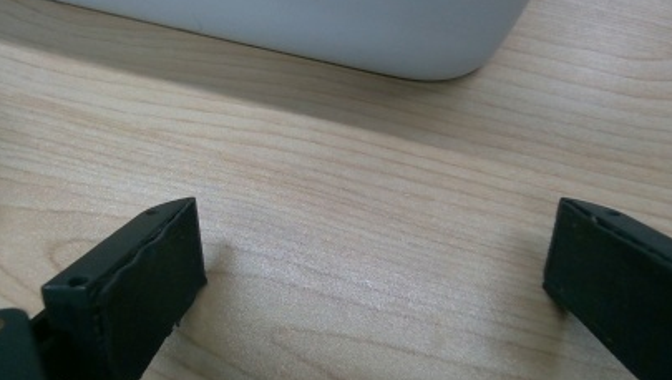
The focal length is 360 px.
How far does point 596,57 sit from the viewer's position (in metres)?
0.130

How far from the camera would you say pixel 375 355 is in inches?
3.45

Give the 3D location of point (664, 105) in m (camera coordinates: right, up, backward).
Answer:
(0.111, 0.029, -0.120)

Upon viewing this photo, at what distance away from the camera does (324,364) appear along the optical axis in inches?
3.43

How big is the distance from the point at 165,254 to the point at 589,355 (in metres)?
0.100

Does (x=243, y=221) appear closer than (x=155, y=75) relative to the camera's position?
Yes

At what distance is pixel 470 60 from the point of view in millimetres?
115

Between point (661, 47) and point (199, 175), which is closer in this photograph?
point (199, 175)

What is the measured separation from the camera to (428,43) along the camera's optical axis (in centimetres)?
10.6

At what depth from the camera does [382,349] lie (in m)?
0.088

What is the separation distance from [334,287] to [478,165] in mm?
58

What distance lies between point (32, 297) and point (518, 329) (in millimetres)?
126

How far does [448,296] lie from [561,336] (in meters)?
0.028

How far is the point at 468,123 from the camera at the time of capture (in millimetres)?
118

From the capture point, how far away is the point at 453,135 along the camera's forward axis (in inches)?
4.56

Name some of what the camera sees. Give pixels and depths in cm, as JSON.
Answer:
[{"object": "white divided tray", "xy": [339, 29], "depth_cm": 10.9}]

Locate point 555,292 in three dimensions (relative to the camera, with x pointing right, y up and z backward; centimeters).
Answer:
(5.5, -2.6, -9.0)

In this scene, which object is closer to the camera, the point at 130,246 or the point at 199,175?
the point at 130,246
